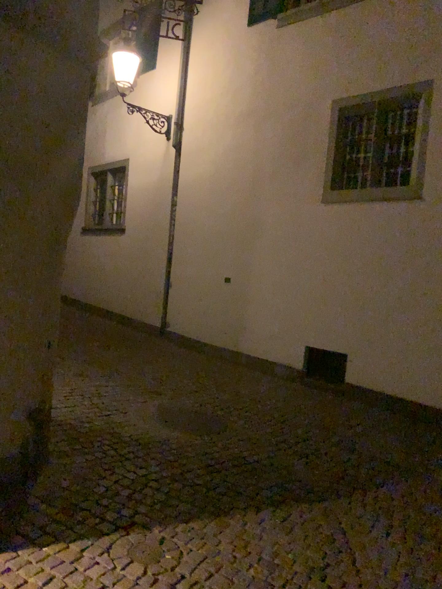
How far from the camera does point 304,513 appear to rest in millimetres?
3205

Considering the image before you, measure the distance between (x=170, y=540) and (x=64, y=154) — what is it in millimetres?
2458

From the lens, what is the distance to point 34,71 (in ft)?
9.71

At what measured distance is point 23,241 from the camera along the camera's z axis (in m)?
3.04

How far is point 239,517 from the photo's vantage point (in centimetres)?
305

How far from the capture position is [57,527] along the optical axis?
2709mm

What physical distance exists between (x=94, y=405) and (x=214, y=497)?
6.00 ft

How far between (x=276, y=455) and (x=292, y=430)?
70cm

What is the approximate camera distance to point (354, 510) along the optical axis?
3.32 metres

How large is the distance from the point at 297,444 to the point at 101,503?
79.3 inches

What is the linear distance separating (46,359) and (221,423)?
209 cm

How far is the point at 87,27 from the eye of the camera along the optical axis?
10.9 feet

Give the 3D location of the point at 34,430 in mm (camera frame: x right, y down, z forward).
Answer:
(-1222, 937, 3223)

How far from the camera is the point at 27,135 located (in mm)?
2975

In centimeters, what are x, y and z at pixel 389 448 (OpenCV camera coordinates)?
(153, 146, 444)

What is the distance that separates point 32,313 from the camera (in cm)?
315

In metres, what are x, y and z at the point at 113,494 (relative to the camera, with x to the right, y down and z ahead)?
(-0.69, 1.32, 3.12)
